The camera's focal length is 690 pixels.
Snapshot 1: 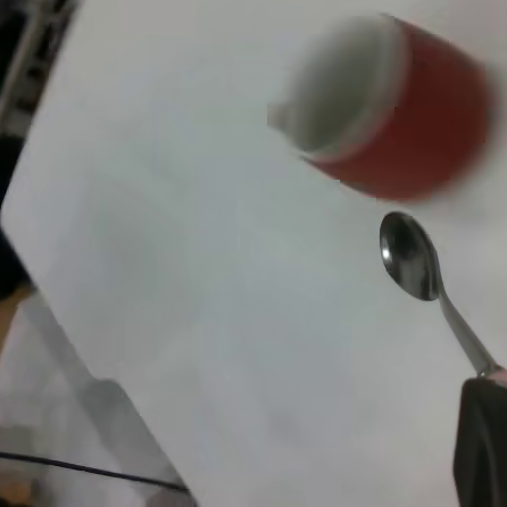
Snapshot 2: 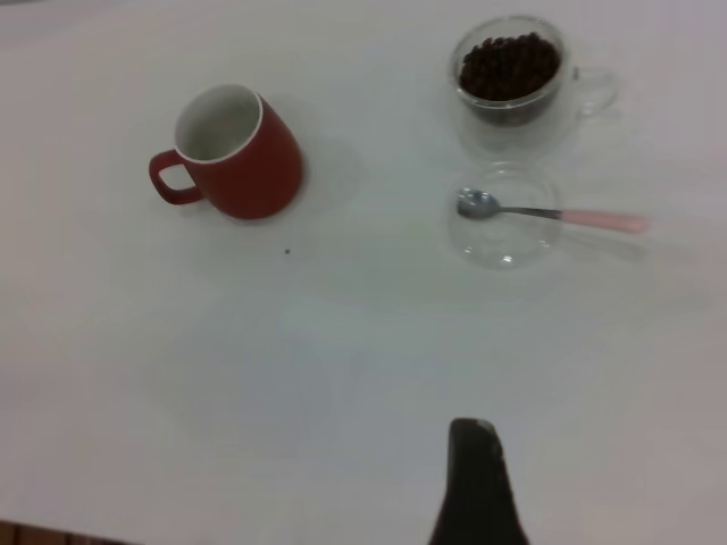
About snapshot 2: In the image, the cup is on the left.
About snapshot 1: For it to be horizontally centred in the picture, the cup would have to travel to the left.
